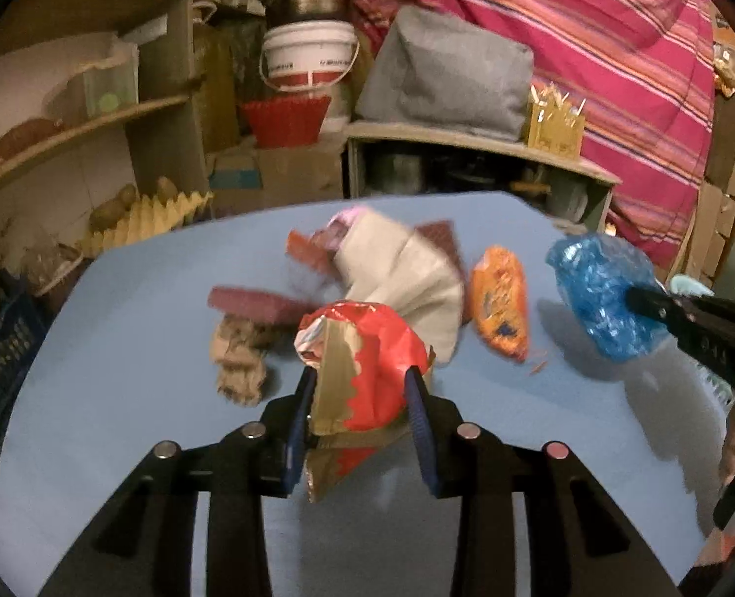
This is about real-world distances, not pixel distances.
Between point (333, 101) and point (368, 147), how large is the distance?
203 mm

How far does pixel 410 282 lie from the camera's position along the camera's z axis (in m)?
0.170

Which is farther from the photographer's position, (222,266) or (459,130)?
(459,130)

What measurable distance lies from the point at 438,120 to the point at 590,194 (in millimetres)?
504

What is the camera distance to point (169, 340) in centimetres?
22.5

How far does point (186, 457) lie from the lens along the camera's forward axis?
6.4cm

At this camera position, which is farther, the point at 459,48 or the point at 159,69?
the point at 459,48

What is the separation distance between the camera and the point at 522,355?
0.209m

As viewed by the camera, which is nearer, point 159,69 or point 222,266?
point 222,266

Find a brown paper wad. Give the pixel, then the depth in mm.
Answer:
[240, 360], 186 mm

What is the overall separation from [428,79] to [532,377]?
0.787 meters

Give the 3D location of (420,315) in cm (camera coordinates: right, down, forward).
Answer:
(3.3, 1.1, 18.6)

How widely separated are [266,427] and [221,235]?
13.68 inches

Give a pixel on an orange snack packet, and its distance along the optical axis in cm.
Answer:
(502,301), 25.6 cm

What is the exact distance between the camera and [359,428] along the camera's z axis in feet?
0.333

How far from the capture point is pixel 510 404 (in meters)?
0.184

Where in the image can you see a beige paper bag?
(403, 276)

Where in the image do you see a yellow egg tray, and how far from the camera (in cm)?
(147, 217), 56.1 cm

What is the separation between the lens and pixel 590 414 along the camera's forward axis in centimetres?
16.8

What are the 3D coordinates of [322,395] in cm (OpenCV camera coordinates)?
(-1.5, 3.3, 10.0)

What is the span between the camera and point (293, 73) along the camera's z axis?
0.696 metres
